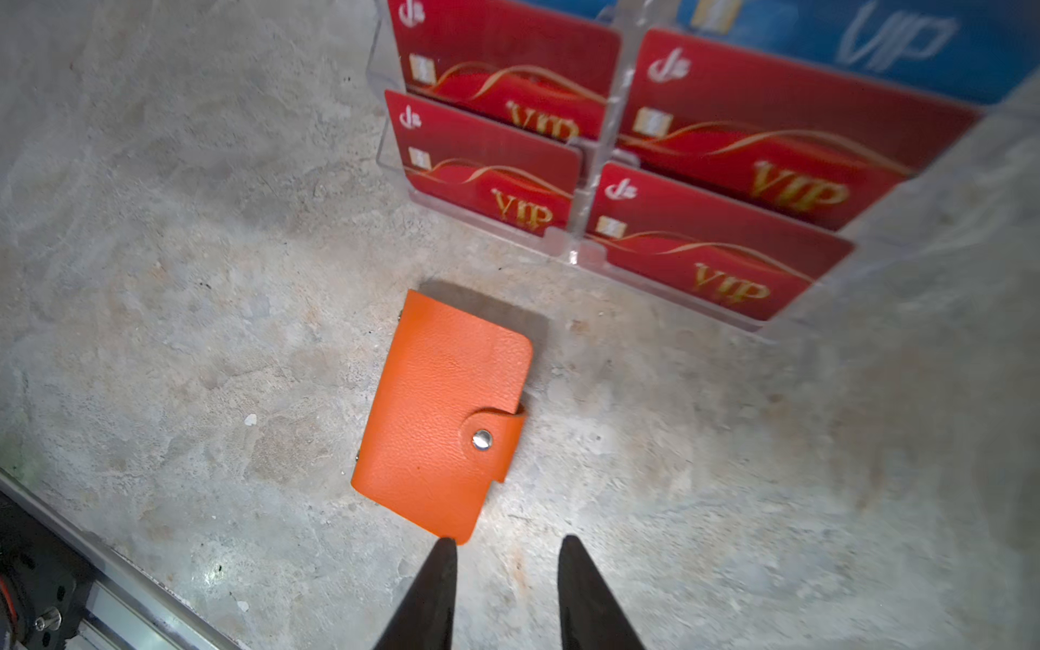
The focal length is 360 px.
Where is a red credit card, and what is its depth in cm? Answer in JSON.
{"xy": [507, 59], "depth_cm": 12.9}
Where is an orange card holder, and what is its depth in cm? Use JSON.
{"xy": [446, 418], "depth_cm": 18.6}
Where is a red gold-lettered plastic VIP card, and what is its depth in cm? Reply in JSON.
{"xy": [799, 138], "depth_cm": 11.2}
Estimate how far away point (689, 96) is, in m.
0.115
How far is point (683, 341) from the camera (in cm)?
17.4
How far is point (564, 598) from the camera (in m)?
0.084
